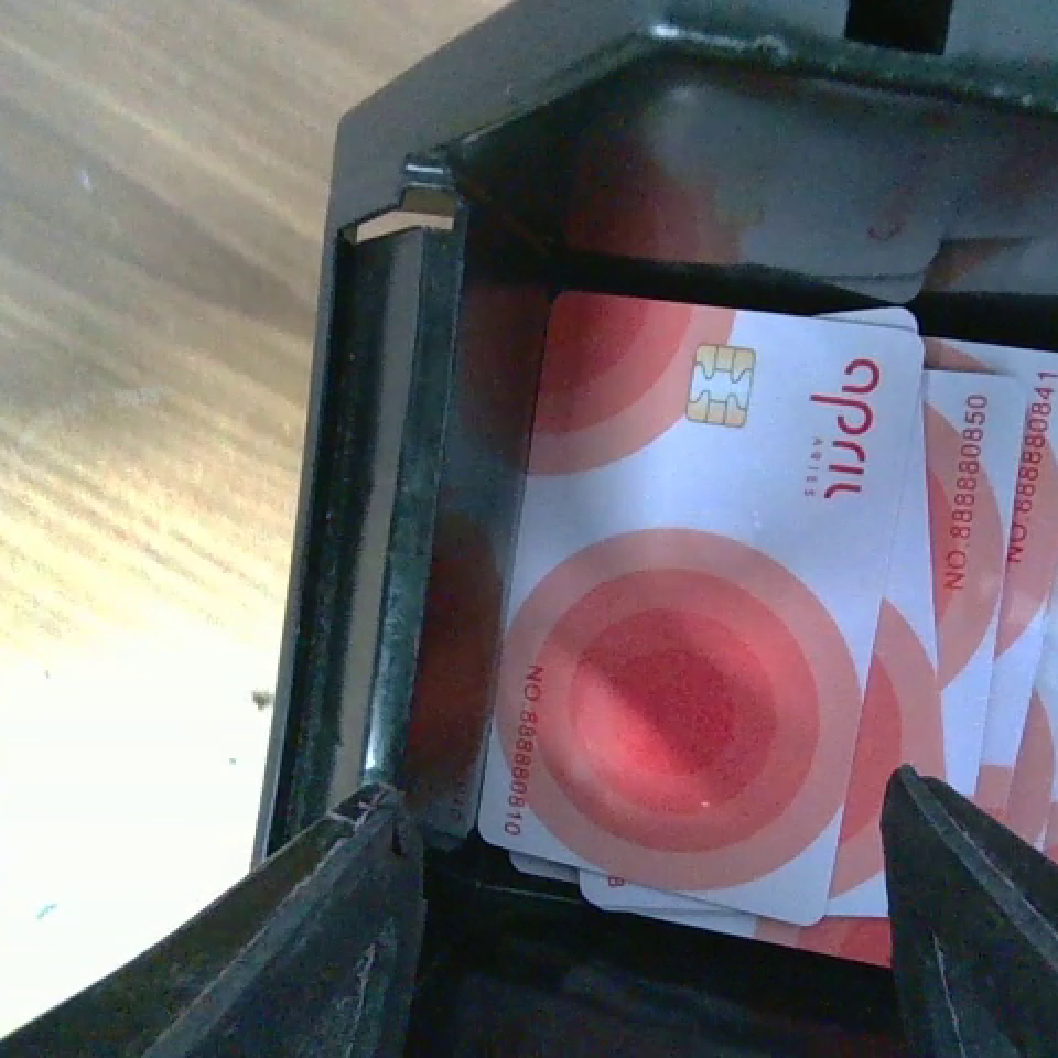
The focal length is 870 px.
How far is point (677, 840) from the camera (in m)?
0.124
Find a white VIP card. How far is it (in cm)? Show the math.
Position in the image: (691, 644)
Opposite edges: (653, 887), (741, 314)
Size in pixels = sqrt((741 - 653)**2 + (887 - 314)**2) = 580 px
Physical size ~ 8.3 cm
Distance = focal length * physical size / size in pixels = 870 * 8.3 / 580 = 12.5 cm
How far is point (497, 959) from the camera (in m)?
0.124
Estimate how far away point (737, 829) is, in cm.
12.4
